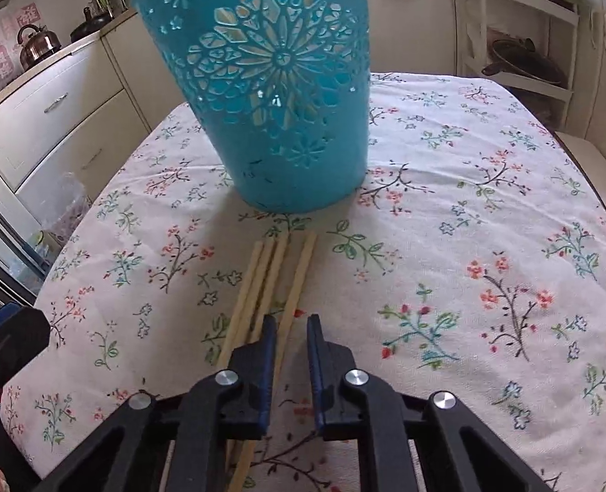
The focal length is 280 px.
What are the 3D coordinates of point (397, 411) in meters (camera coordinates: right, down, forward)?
(0.026, 0.044, 0.063)

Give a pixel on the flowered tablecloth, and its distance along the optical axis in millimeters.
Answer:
(476, 187), 168 millimeters

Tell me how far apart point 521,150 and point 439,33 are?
865 millimetres

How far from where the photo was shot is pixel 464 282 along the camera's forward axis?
128 millimetres

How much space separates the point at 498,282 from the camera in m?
0.123

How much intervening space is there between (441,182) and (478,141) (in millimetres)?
77

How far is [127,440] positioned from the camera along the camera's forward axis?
0.047 m

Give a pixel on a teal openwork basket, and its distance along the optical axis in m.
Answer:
[279,86], 0.113 m

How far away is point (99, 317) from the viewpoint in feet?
0.509

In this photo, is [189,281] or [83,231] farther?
[83,231]

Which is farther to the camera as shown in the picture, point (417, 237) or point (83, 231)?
point (83, 231)

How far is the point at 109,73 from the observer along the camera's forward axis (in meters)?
0.932

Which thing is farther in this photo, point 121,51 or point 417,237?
point 121,51

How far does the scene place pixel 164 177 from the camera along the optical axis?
251 mm

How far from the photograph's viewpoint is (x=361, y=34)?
11.1 cm

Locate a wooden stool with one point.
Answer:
[604,178]

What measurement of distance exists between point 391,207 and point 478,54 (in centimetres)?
89.7

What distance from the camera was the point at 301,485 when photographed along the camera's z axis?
3.26 inches

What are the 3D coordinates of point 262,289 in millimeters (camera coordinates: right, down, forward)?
(-22, 23, 149)

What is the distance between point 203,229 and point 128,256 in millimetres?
68
